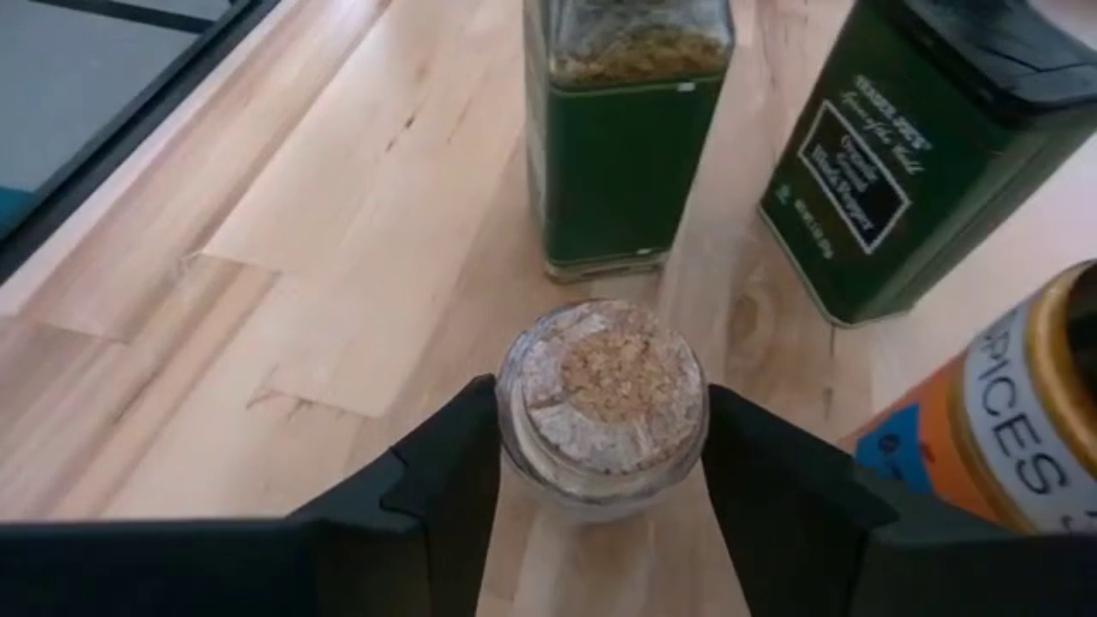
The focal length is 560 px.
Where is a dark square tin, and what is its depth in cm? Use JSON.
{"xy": [919, 155], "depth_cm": 13.3}
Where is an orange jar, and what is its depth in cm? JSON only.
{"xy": [993, 420], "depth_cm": 7.8}
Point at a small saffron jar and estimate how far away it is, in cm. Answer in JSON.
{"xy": [602, 407], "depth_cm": 9.4}
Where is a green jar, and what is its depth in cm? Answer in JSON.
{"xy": [626, 127], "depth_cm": 13.1}
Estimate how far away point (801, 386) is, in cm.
16.6
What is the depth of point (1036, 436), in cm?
7.2
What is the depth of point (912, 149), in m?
0.134
